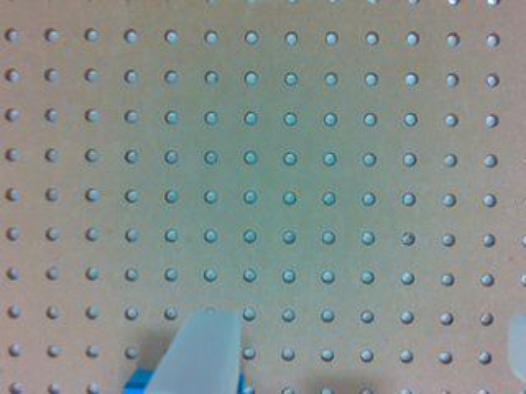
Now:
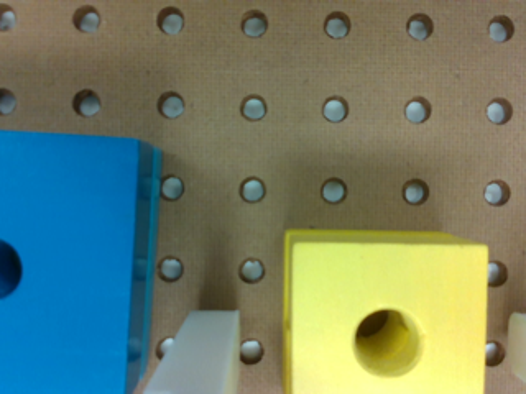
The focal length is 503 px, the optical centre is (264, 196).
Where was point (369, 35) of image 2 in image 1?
[343, 320]
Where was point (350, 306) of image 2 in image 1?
out of view
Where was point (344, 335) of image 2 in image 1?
out of view
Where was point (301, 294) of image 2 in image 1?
out of view
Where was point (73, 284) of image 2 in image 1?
out of view
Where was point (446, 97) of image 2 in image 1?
[380, 349]
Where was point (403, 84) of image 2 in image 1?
[359, 343]
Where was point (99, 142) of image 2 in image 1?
out of view
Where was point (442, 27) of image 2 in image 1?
[378, 316]
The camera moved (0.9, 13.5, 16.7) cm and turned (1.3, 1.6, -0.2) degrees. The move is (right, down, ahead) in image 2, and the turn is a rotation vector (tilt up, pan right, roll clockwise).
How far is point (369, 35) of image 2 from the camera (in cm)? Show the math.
In image 1: (343, 320)
Lens distortion: small
With the camera's turn undone = (343, 320) rotated by (-1.3, -1.6, 0.2) degrees = (329, 332)
Parallax in y = 332 − 35 = 297 px
Pixels from centre = 332 − 196 = 136 px
Depth = (focal length × move down − pixels from centre × move ahead) / parallax = (503 × 13.5 − 136 × 16.7) / 297 = (6790.5 − 2271.2) / 297 = 4519.3 / 297 = 15.2 cm
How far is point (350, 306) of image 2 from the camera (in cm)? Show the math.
In image 1: out of view, so can't triangulate
Depth ≈ 12.4 cm
